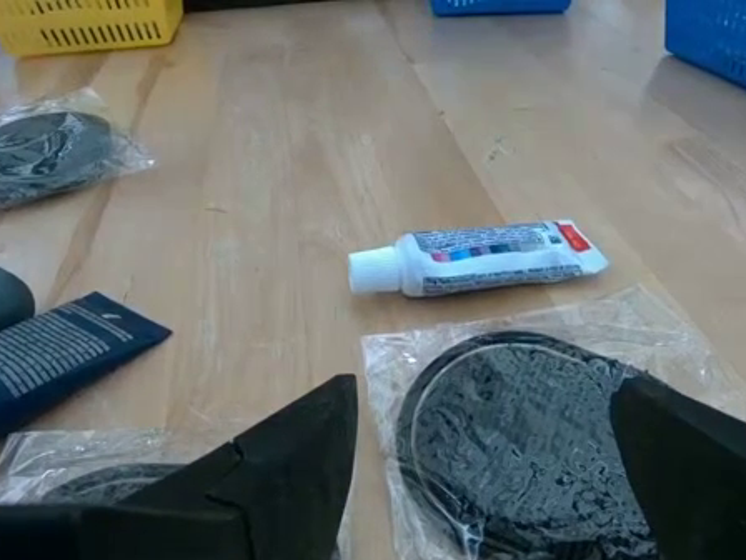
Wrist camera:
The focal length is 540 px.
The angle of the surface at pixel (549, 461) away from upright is 83 degrees.
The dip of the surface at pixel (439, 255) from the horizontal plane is 16 degrees.
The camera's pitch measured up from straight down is 50 degrees.
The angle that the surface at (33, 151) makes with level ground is 7 degrees.
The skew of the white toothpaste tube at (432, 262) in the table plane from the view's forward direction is 81 degrees.
